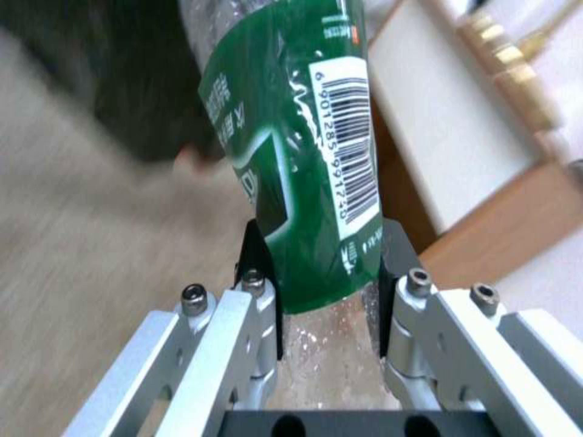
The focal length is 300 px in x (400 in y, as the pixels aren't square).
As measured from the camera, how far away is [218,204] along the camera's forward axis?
653mm

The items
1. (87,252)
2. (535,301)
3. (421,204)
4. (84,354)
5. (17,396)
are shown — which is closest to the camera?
(17,396)

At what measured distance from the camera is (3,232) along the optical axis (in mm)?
386

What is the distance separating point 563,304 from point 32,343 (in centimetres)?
90.8

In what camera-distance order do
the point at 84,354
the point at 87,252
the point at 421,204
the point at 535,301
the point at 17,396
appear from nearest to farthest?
the point at 17,396 → the point at 84,354 → the point at 87,252 → the point at 421,204 → the point at 535,301

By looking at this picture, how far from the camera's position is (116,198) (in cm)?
50.8

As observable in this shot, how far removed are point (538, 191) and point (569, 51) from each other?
0.437 m

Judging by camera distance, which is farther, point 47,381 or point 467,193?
point 467,193

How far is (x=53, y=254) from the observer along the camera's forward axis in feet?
1.341

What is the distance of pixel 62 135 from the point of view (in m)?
0.499

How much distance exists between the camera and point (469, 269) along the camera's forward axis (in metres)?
0.563

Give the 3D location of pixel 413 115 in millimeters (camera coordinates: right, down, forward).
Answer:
(227, -147, 557)

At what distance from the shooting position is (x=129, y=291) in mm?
449

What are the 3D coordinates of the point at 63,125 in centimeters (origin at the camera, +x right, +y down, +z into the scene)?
(-39.7, -12.2, 50.9)

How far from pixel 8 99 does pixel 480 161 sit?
2.449ft

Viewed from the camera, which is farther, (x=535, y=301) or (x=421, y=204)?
(x=535, y=301)

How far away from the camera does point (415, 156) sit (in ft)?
1.779

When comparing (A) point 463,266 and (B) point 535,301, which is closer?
(A) point 463,266

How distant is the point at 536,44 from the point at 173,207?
0.714 m

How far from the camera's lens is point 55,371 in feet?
1.160

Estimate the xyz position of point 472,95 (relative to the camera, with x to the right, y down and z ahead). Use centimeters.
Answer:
(29.1, -15.0, 47.6)

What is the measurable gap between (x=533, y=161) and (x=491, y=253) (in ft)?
0.616

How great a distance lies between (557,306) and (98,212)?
35.08 inches
